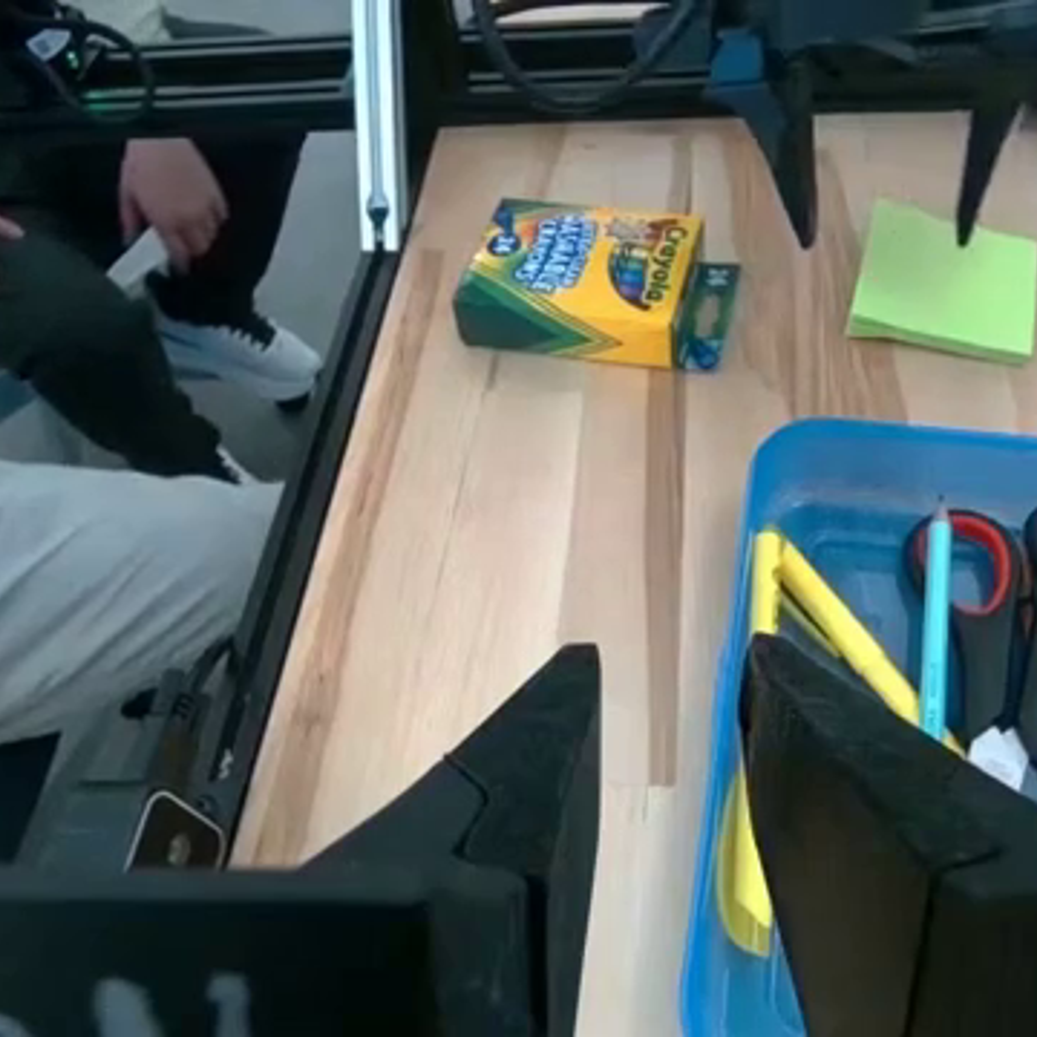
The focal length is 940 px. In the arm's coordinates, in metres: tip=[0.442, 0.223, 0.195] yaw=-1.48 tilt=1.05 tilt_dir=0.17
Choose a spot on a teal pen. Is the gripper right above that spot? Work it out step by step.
Teal pen: pixel (934, 617)
Where the gripper would land: (713, 1030)
Gap right in the image ≈ 0.083 m
Gap up in the image ≈ 0.116 m
Image right, in the arm's axes = (cos(yaw), sin(yaw)) = (cos(-1.48), sin(-1.48)) = (0.091, -0.996)
Image up, in the arm's axes = (-sin(yaw), cos(yaw)) = (0.996, 0.091)
Move = gap right × image right + gap up × image up = 0.083 × (0.091, -0.996) + 0.116 × (0.996, 0.091) = (0.123, -0.072) m
Target = tip + move = (0.442, 0.223) + (0.123, -0.072) = (0.565, 0.151) m
Distance to move = √(0.123² + (-0.072)²) = 0.143 m
Lined up (within 0.02 m)? 0.143 ≥ 0.02, so no
